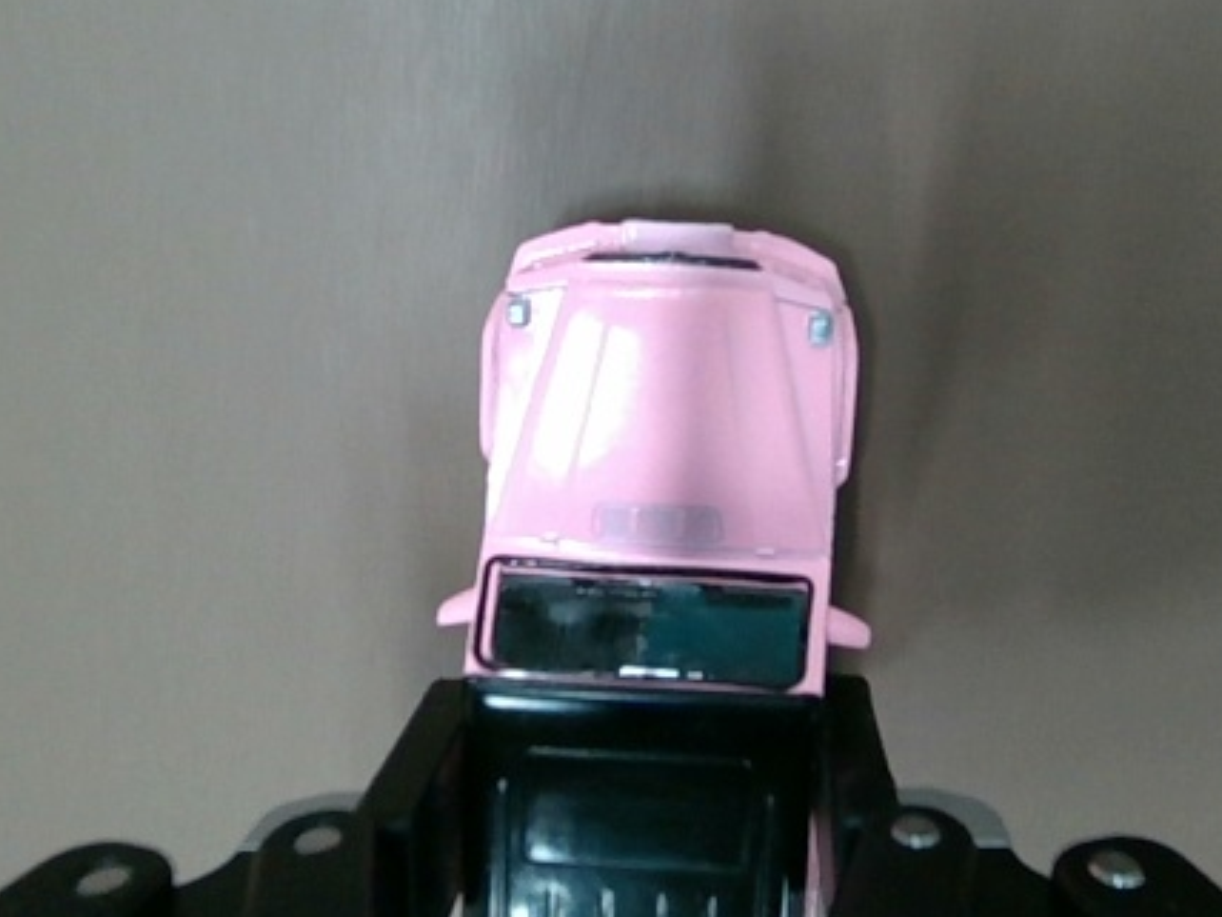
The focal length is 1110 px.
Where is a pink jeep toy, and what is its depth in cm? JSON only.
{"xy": [669, 361], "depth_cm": 14.3}
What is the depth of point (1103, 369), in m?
0.17
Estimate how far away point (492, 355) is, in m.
0.15
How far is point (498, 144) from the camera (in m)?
0.17
